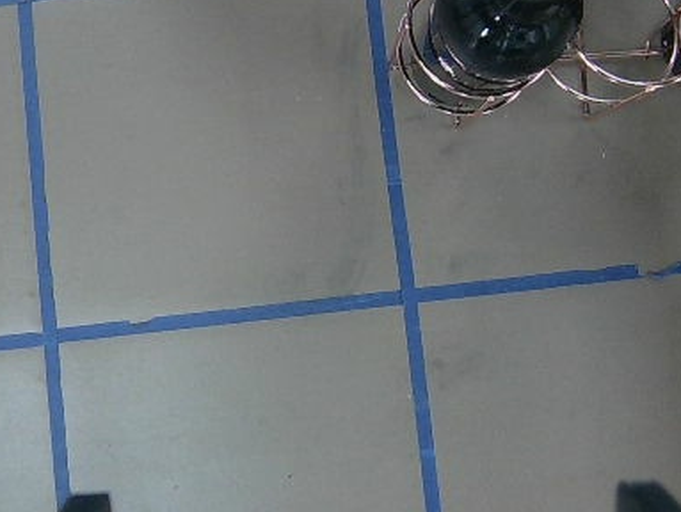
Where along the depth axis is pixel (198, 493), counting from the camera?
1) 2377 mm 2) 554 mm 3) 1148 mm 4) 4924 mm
2

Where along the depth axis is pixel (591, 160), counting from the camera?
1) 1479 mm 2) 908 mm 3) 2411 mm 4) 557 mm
4

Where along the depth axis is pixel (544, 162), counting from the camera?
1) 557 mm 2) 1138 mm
1

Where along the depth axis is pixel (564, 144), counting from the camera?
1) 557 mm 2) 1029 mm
1

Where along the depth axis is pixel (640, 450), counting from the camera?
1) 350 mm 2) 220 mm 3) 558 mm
3

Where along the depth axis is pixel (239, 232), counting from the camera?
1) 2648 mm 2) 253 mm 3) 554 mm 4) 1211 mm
3

